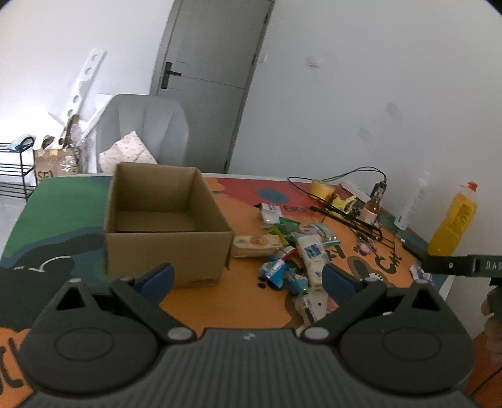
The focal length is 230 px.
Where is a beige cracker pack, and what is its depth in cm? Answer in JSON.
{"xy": [256, 246], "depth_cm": 38.7}
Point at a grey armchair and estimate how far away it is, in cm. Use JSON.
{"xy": [144, 132], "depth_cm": 105.5}
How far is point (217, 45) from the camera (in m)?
1.642
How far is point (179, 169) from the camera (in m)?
0.420
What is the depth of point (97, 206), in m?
0.406
